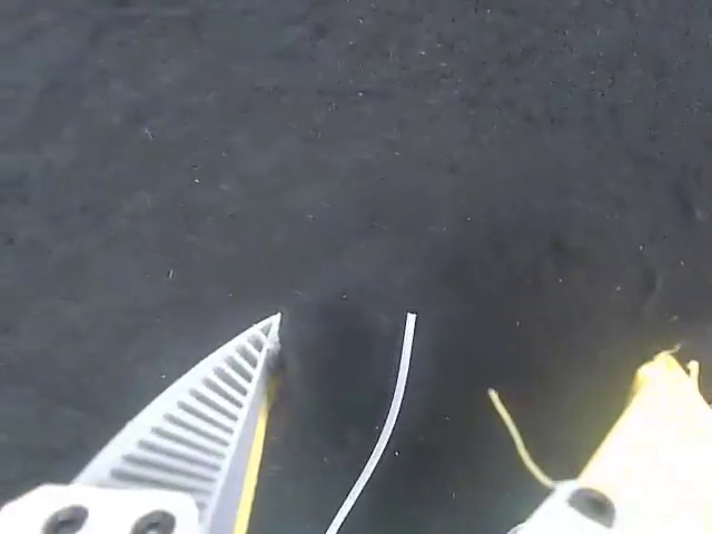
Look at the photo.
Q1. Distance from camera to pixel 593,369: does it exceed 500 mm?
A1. no

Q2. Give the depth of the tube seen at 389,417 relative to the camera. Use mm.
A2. ~189 mm

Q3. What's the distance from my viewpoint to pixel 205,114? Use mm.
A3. ~165 mm

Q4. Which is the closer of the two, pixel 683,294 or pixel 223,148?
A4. pixel 223,148

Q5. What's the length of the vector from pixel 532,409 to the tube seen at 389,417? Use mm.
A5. ~59 mm

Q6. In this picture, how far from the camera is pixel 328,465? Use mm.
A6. ~185 mm

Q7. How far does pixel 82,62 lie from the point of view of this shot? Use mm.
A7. ~156 mm

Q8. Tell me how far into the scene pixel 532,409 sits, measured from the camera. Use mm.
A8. ~202 mm

